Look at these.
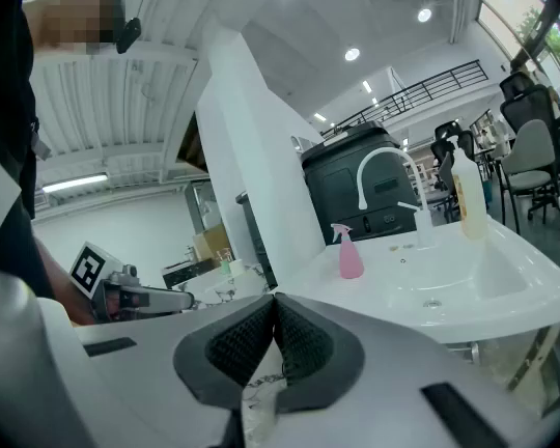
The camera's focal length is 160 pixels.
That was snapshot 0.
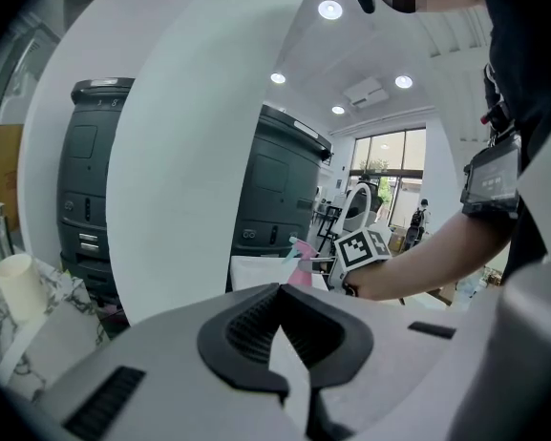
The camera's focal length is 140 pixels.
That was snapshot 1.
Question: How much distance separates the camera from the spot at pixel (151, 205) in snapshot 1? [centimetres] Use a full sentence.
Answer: The camera's distance to the spot at pixel (151, 205) in snapshot 1 comes out to 16.7 centimeters.

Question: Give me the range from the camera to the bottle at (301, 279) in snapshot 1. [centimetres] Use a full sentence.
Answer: The camera's distance to the bottle at (301, 279) in snapshot 1 comes out to 35.3 centimeters.

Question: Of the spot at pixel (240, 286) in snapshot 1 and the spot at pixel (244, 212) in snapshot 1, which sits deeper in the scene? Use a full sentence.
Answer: Between the spot at pixel (240, 286) in snapshot 1 and the spot at pixel (244, 212) in snapshot 1, the one lying at greater depth is the spot at pixel (244, 212) in snapshot 1.

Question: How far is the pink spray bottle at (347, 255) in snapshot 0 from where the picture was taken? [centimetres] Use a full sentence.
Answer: The range from the camera to the pink spray bottle at (347, 255) in snapshot 0 is 54.8 centimeters.

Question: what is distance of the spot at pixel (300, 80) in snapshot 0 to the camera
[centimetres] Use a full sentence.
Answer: Measured from the camera, the spot at pixel (300, 80) in snapshot 0 is 360.7 centimeters away.

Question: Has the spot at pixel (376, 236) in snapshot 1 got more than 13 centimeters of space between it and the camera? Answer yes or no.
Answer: Yes

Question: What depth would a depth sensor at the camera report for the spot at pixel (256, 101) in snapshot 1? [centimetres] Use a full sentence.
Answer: The estimated depth of the spot at pixel (256, 101) in snapshot 1 from the camera is 17.7 centimeters.

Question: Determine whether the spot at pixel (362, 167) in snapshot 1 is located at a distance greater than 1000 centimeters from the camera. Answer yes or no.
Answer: No

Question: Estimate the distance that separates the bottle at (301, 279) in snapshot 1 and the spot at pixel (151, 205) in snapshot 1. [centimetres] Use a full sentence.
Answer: The estimated distance from the spot at pixel (151, 205) in snapshot 1 to the bottle at (301, 279) in snapshot 1 is 34.8 centimeters.

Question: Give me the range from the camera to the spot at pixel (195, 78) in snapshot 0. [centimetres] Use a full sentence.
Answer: The spot at pixel (195, 78) in snapshot 0 sits 112.0 centimeters from the camera.

